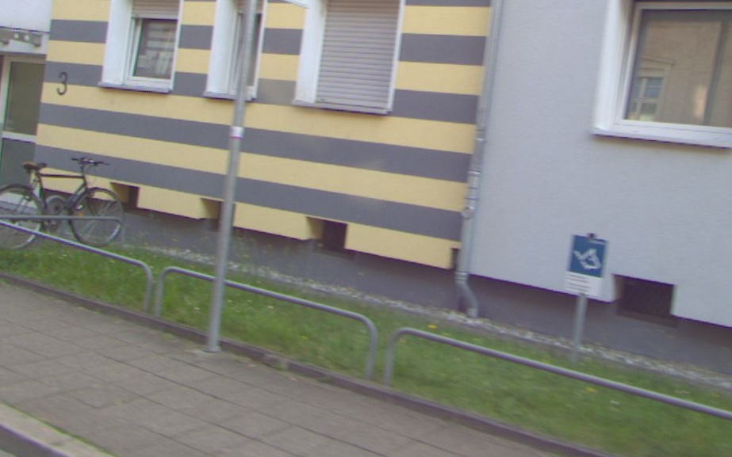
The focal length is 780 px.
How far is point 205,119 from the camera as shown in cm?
955

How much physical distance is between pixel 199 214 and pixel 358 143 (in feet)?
7.87

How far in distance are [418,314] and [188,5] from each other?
4863mm

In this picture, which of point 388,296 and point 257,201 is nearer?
point 388,296

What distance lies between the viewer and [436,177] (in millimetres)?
7761

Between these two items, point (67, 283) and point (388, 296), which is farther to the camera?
point (388, 296)

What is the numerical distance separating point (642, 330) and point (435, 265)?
211 cm

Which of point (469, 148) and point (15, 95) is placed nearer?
point (469, 148)

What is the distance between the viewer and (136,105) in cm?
1019

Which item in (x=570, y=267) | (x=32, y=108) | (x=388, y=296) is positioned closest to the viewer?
(x=570, y=267)

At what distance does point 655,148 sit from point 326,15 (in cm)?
416

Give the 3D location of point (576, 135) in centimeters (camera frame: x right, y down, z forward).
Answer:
(192, -81, 690)

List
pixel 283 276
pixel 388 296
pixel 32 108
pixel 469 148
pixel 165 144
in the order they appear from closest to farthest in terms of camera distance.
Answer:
pixel 469 148 < pixel 388 296 < pixel 283 276 < pixel 165 144 < pixel 32 108

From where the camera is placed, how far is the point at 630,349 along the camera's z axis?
22.0 ft

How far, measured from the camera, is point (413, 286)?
8.08m

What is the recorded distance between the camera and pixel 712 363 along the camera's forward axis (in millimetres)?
6254

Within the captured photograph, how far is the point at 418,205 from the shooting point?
25.8 feet

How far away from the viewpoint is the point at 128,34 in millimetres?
10741

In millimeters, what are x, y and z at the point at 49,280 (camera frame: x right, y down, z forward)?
(-2769, 436, 7372)

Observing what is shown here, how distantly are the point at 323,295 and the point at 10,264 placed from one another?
292 centimetres

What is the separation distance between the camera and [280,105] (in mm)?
8855

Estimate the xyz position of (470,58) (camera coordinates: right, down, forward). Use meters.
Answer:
(1.03, -1.60, 7.53)

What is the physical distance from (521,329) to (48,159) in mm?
7340
